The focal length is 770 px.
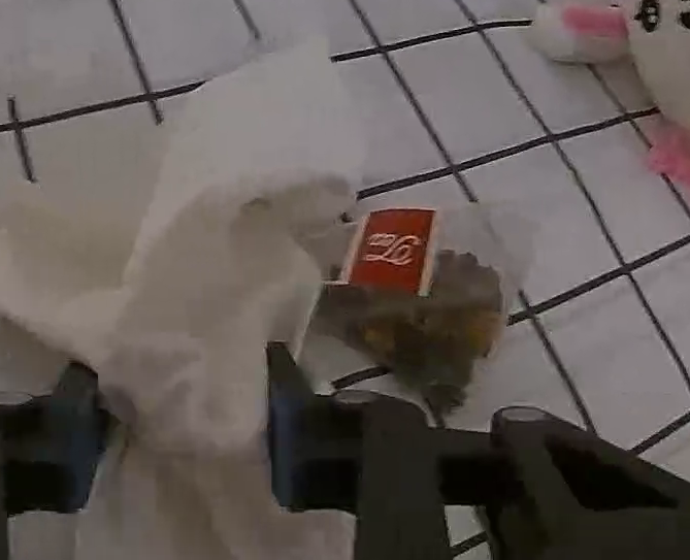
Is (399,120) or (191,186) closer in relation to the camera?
(191,186)

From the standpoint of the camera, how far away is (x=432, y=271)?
172mm

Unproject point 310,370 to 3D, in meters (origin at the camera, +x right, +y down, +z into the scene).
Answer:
(-0.008, 0.021, 0.181)

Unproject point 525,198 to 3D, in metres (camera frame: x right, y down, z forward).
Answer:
(0.054, -0.023, 0.223)

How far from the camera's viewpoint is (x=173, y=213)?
6.09 inches

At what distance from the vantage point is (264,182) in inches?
6.51

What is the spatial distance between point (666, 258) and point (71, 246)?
0.570ft

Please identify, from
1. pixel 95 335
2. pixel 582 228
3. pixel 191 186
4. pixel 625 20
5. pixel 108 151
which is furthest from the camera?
pixel 625 20

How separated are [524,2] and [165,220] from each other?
176mm

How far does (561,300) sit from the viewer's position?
21.1 cm

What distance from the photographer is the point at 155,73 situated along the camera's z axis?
0.211m

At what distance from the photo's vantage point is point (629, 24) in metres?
0.244

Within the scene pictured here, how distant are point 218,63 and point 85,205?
0.062 meters

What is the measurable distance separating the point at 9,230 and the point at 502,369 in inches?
4.99

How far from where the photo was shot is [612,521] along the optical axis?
73 millimetres

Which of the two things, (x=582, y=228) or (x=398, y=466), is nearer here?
(x=398, y=466)

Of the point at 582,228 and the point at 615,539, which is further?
the point at 582,228

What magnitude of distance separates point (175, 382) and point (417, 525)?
0.248 feet

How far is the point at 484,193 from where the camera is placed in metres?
0.220

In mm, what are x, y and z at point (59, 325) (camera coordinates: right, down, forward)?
(-57, 10, 148)

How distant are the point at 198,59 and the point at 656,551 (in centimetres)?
19.0

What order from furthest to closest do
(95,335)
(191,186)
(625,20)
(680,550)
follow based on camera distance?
(625,20), (191,186), (95,335), (680,550)

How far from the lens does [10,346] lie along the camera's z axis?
166mm
